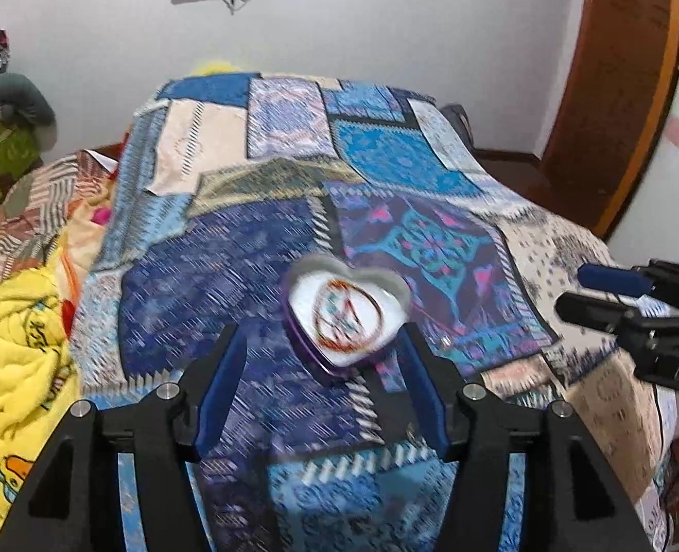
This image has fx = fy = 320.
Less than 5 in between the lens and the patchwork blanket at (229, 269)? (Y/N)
N
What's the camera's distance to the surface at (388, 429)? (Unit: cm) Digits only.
19.8
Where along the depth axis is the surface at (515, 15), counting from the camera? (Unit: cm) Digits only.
110.6
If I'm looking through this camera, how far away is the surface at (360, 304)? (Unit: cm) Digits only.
24.9
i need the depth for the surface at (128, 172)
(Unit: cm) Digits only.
42.4
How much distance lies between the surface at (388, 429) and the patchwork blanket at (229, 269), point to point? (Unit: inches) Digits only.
7.2
